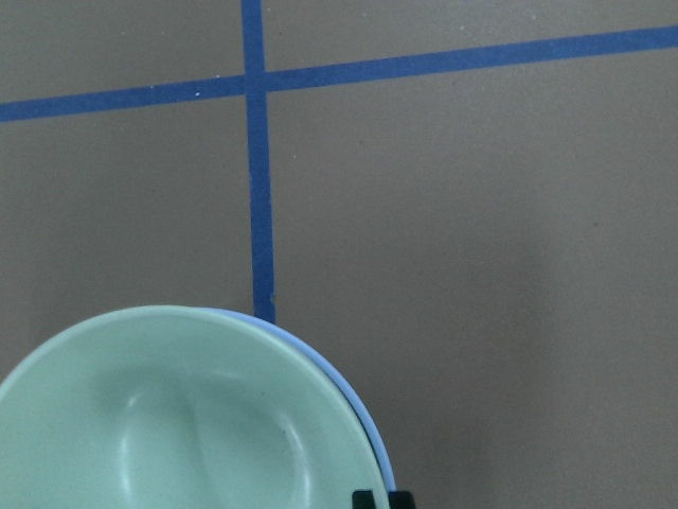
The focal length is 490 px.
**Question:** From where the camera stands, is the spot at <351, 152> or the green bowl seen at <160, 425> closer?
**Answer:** the green bowl seen at <160, 425>

